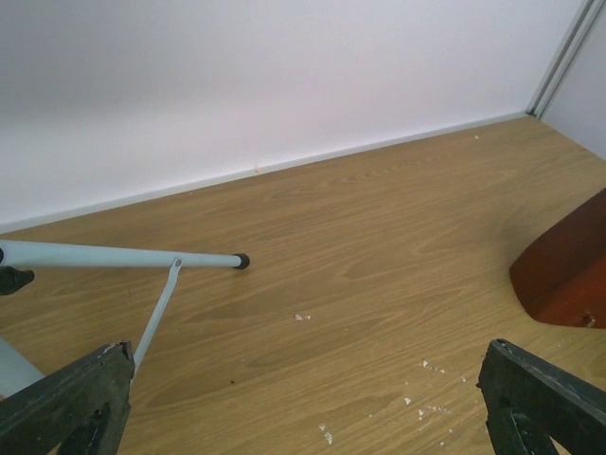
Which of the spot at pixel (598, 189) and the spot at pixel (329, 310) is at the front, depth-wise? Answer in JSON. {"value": "spot at pixel (329, 310)"}
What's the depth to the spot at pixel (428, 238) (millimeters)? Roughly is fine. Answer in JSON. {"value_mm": 504}
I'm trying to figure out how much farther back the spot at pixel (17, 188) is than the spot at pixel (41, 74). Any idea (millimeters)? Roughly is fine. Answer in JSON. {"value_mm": 70}
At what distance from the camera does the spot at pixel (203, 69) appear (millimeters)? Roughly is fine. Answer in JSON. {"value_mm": 476}
